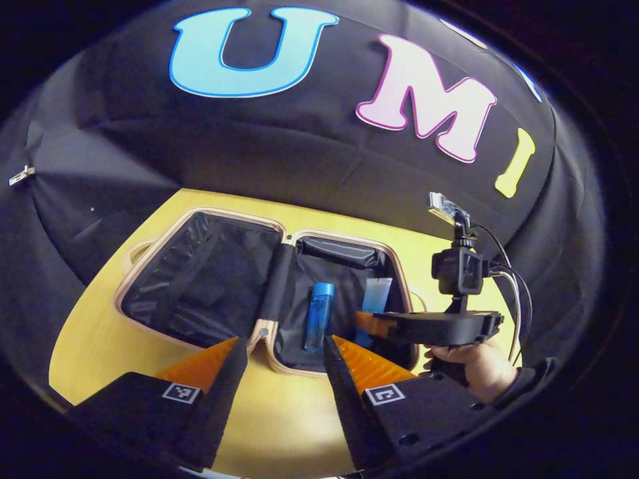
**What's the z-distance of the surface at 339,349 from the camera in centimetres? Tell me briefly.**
Somewhere near 12.9 centimetres.

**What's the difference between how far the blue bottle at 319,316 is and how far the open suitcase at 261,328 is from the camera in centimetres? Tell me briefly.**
Just about 8.4 centimetres.

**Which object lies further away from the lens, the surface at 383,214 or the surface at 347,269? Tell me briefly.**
The surface at 383,214 is further away.

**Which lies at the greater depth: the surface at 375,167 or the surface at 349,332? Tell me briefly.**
My answer is the surface at 375,167.

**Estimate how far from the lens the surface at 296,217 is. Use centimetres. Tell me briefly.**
Close to 58.8 centimetres.

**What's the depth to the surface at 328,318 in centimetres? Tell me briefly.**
I'd estimate 35.5 centimetres.

